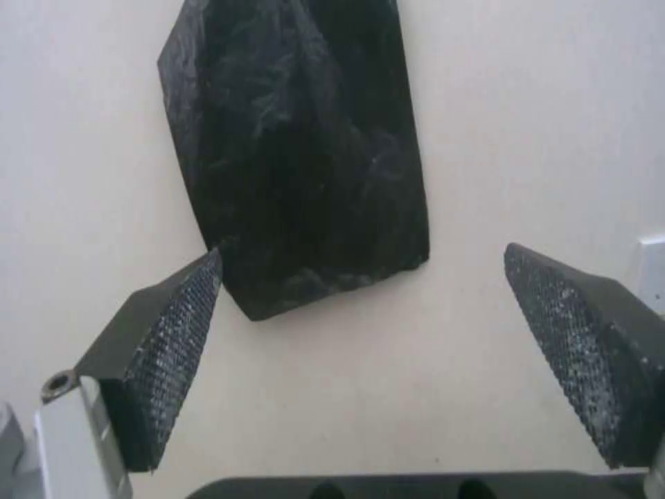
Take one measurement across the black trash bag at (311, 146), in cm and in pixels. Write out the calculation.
Actual span: about 29.2 cm
Edges: (180, 166), (415, 131)
Span in pixels = sqrt((415 - 180)^2 + (166 - 131)^2) = 238 px
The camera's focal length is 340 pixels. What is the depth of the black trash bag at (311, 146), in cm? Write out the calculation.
Distance = focal length * actual span / span in pixels = 340 * 29.2 / 238 = 41.7 cm
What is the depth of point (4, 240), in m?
0.504
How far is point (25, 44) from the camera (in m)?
0.395
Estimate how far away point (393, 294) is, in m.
0.496
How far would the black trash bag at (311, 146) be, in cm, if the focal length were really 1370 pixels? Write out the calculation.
Distance = focal length * actual span / span in pixels = 1370 * 29.2 / 238 = 168.1 cm
